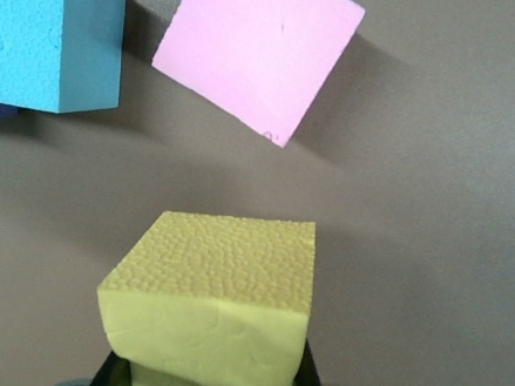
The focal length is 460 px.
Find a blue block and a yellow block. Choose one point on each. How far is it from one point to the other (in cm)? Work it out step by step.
Blue block: at (31, 29), depth ~ 18.5 cm
Yellow block: at (205, 305), depth ~ 12.3 cm
Difference across the image ~ 12.5 cm
Depth difference = 18.5 - 12.3 = 6.2 cm
Straight-line distance = sqrt(difference across the image**2 + depth difference**2) = sqrt(12.5**2 + 6.2**2) = 14.0 cm
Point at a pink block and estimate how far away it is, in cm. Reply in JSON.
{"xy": [257, 35], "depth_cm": 17.4}
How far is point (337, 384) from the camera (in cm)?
27.2
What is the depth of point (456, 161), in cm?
23.2
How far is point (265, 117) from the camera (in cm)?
18.2
